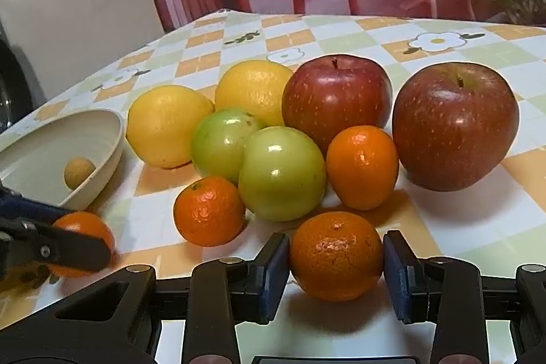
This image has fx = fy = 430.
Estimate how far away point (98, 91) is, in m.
0.479
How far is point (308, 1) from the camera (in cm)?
93.3
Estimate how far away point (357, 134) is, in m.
0.203
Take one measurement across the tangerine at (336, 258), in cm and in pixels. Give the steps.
Real size ≈ 3.1 cm
Edges: (336, 211), (336, 301)
Apparent size = 301 − 211 = 90 px
